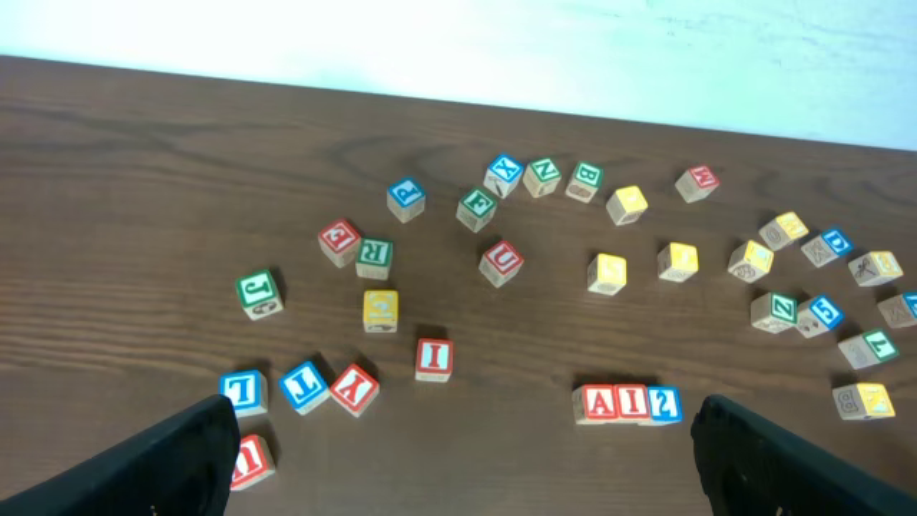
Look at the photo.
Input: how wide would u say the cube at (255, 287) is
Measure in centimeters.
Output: 3 cm
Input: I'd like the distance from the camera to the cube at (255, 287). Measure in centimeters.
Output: 41 cm
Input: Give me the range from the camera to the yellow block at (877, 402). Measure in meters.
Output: 0.44 m
